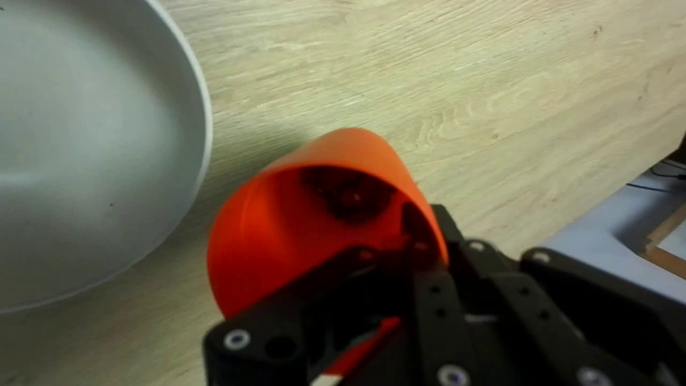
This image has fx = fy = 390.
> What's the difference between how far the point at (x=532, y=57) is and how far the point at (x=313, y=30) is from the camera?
15.3 cm
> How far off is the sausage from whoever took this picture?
Not in view
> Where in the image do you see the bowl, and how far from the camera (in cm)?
(x=91, y=134), 20.5 cm
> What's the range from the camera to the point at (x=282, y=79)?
26.8 cm
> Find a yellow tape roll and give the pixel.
Not in view
